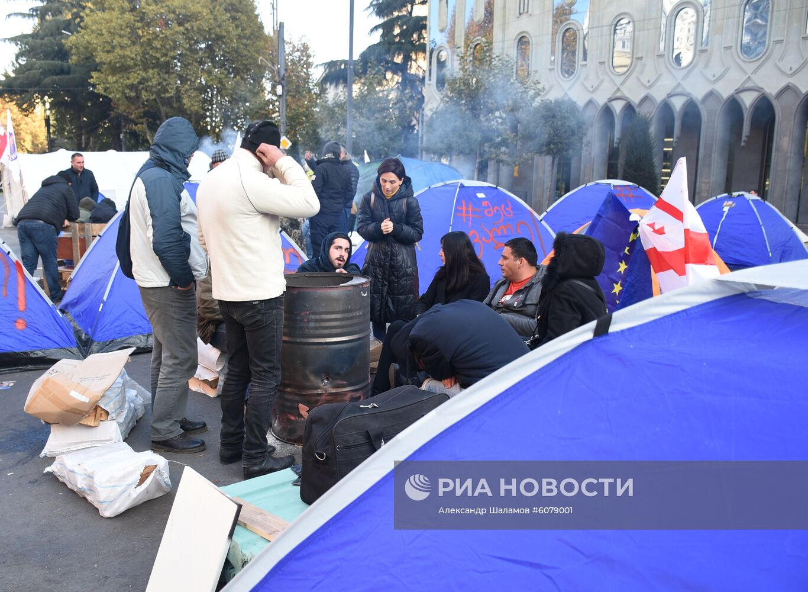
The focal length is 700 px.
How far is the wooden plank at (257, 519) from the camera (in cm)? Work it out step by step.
Endpoints: (232, 498), (288, 525)
True span ≈ 24.5 cm
Span in pixels = √((288 − 232)² + (525 − 498)²) = 62 px
Depth = focal length × true span ÷ span in pixels = 700 × 24.5 ÷ 62 = 276.6 cm
